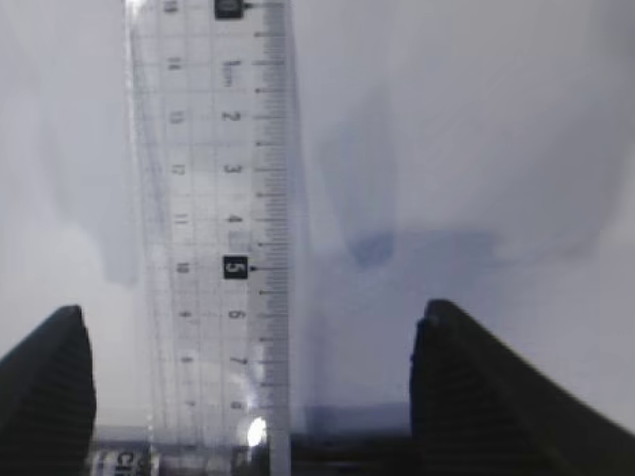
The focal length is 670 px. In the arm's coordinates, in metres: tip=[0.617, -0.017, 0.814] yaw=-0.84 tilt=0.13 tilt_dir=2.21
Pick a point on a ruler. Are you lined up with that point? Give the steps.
Ruler: pixel (215, 222)
Where the gripper would land: (255, 279)
Gap right in the picture ≈ -0.008 m
Gap up in the picture ≈ 0.011 m
Picture right, in the arm's axes = (cos(yaw), sin(yaw)) = (cos(-0.84), sin(-0.84)) = (0.667, -0.745)
Picture up, in the arm's axes = (-sin(yaw), cos(yaw)) = (0.745, 0.667)
Move = gap right × picture right + gap up × picture up = -0.008 × (0.667, -0.745) + 0.011 × (0.745, 0.667) = (0.003, 0.013) m
Goal = tip + move = (0.617, -0.017) + (0.003, 0.013) = (0.620, -0.004) m
Length of the move = √(0.003² + 0.013²) = 0.013 m
Lined up (within 0.02 m)? 0.013 < 0.02, so yes
